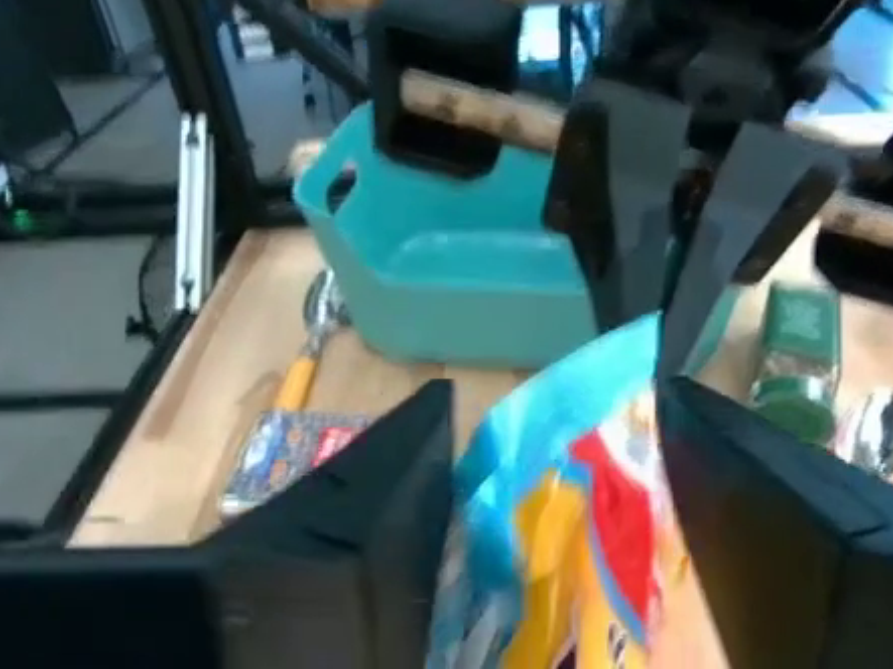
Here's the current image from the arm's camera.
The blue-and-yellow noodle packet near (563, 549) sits 2 cm from the gripper's fingertips.
